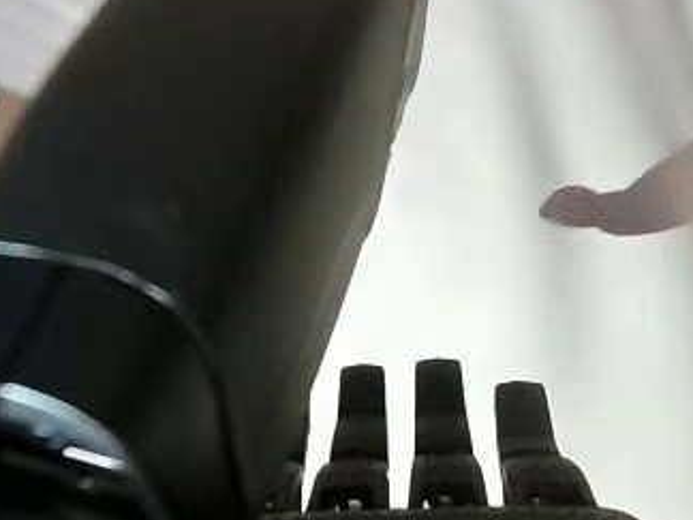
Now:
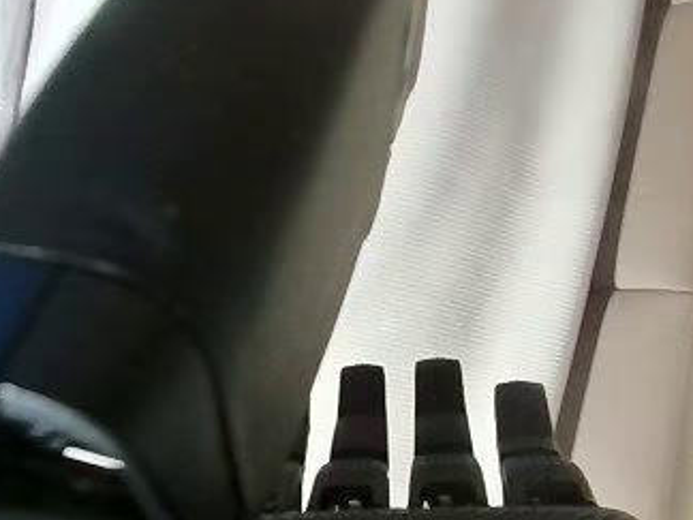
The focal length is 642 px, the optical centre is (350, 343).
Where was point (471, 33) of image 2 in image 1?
[669, 275]
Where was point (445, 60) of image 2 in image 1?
[654, 317]
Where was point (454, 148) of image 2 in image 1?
out of view
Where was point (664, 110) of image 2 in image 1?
out of view
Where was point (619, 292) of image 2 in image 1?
out of view
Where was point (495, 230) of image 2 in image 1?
out of view
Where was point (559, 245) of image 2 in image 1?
out of view
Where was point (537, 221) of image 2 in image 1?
out of view
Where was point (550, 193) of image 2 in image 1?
out of view
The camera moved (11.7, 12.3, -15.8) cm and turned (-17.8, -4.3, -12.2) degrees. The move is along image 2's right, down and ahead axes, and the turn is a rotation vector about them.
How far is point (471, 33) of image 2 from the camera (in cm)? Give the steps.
Match in image 1: (669, 275)
Lens distortion: small
Corrected for the turn = (669, 275) rotated by (17.8, 4.3, 12.2) degrees = (788, 139)
Parallax in x = 788 − 471 = 317 px
Pixels from centre = 788 − 350 = 438 px
Depth = (focal length × move right − pixels from centre × move ahead) ÷ parallax = (642 × 11.7 − 438 × (-15.8)) ÷ 317 = (7511.4 − (-6920.4)) ÷ 317 = 14431.8 ÷ 317 = 45.5 cm
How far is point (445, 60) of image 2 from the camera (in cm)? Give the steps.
Match in image 1: (654, 317)
Lens distortion: small
Corrected for the turn = (654, 317) rotated by (17.8, 4.3, 12.2) degrees = (753, 183)
Parallax in x = 753 − 445 = 308 px
Pixels from centre = 753 − 350 = 403 px
Depth = (focal length × move right − pixels from centre × move ahead) ÷ parallax = (642 × 11.7 − 403 × (-15.8)) ÷ 308 = (7511.4 − (-6367.4)) ÷ 308 = 13878.8 ÷ 308 = 45.1 cm
